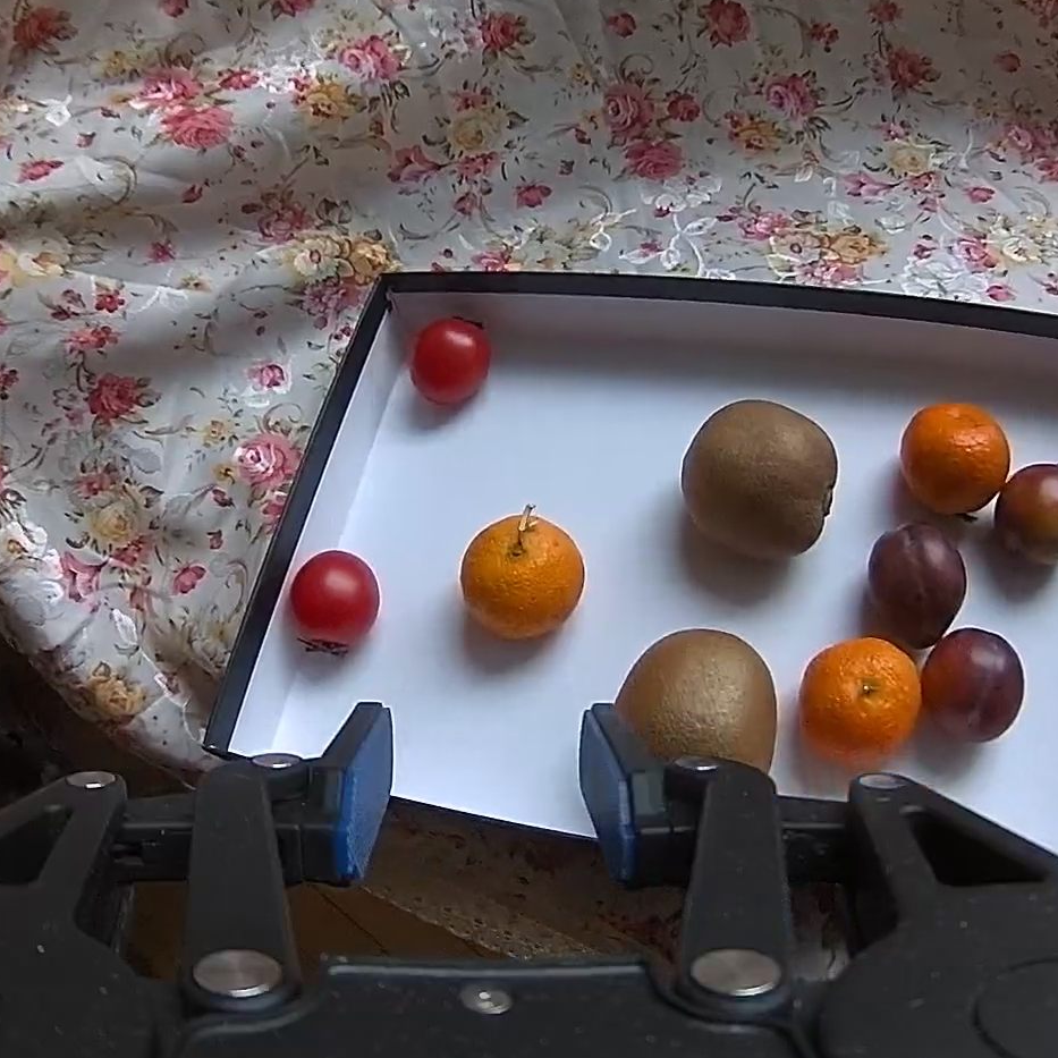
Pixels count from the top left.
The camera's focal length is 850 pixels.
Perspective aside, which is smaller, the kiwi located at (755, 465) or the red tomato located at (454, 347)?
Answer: The red tomato.
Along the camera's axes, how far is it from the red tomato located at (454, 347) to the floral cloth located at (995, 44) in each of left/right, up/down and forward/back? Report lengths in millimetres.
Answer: 298 millimeters right, then 197 millimeters up, then 16 millimeters forward.
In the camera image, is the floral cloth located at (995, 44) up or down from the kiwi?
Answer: Up.
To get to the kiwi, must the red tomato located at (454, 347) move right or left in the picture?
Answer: Right.
